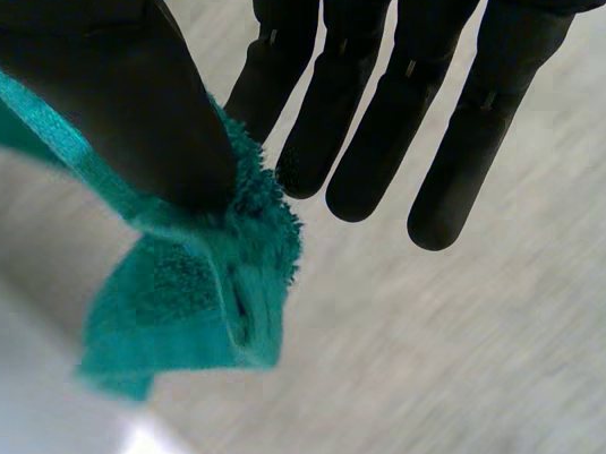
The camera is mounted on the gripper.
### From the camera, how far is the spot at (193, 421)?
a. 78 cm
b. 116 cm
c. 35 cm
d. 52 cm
d

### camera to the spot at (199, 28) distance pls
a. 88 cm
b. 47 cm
b

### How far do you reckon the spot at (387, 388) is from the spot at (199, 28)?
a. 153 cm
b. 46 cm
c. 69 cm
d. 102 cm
b

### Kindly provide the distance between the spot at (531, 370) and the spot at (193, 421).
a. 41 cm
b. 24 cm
a

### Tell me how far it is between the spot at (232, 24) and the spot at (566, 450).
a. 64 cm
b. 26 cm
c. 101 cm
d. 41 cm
a

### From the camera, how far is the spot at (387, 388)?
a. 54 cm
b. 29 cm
a

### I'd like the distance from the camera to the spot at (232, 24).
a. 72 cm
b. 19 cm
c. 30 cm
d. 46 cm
d

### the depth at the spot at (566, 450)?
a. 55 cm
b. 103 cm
a

